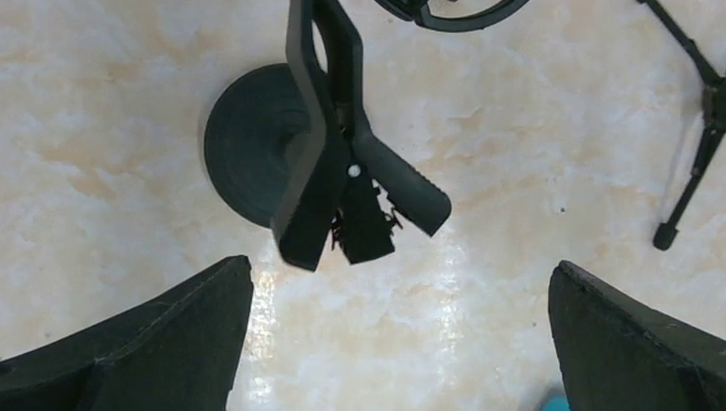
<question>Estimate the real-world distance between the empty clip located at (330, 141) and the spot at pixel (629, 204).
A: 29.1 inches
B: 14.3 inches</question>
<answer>B: 14.3 inches</answer>
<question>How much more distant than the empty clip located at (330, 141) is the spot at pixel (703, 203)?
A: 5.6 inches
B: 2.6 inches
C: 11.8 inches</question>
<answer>C: 11.8 inches</answer>
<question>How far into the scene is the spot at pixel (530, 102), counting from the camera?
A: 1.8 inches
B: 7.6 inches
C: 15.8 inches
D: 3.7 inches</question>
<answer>C: 15.8 inches</answer>
